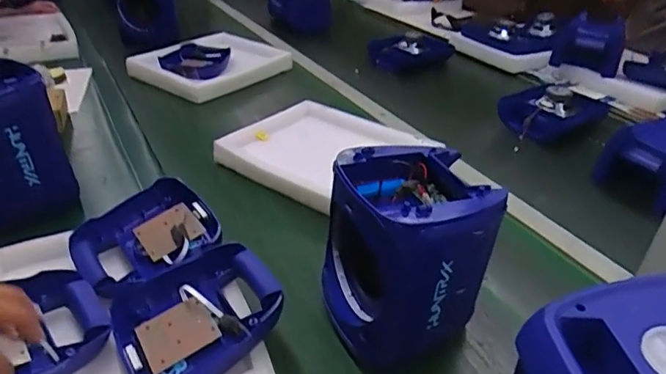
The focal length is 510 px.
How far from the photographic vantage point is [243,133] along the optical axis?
1080 millimetres

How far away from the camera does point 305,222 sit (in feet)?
2.851

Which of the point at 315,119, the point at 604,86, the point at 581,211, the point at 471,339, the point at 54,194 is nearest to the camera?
the point at 471,339

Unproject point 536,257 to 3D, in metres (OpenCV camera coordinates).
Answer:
(0.281, 0.098, 0.704)

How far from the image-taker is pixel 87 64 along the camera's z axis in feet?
4.750

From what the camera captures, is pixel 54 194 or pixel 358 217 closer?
pixel 358 217

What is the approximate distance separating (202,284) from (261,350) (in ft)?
0.438

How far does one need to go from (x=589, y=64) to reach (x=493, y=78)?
0.871ft

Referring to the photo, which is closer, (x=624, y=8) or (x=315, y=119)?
(x=315, y=119)

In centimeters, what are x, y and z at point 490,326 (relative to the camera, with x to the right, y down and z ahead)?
(19.9, 17.7, 64.5)

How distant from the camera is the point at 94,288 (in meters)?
0.627

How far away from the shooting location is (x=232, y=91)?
133.0cm

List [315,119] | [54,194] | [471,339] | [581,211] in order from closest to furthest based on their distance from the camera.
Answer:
[471,339]
[54,194]
[581,211]
[315,119]

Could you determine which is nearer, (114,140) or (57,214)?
(57,214)

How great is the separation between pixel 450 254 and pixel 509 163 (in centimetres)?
64.7

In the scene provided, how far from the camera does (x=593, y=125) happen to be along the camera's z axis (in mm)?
1196

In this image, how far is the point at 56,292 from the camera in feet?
2.026

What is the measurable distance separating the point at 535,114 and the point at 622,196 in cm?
30.9

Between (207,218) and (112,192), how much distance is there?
1.302ft

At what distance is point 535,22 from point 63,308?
1634mm

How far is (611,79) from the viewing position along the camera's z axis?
1.441 m

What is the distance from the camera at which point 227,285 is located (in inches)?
25.30

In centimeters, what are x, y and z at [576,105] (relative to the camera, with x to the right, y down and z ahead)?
(56.6, -19.0, 118.6)
